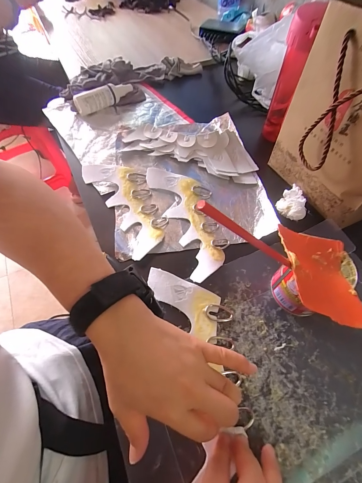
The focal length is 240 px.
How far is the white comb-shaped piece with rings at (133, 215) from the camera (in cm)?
38.1
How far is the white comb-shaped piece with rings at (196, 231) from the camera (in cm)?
36.5
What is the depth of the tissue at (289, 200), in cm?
37.2
